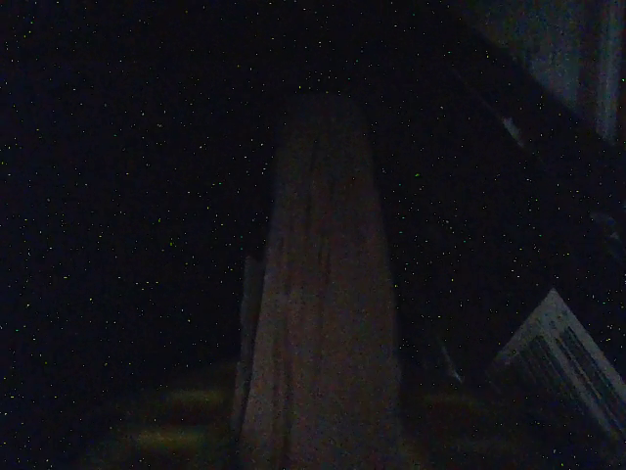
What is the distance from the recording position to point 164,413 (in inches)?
2.70

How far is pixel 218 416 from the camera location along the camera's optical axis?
6.4cm

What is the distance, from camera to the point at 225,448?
59mm

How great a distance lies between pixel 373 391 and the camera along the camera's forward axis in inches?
2.84

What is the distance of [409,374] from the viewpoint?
0.078m

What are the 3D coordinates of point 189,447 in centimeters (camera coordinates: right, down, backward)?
(-1.8, 3.2, -5.7)

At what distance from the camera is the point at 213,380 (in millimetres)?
76

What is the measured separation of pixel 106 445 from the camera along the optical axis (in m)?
0.055

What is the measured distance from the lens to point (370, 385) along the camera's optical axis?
7.3 centimetres

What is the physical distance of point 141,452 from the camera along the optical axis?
60 millimetres
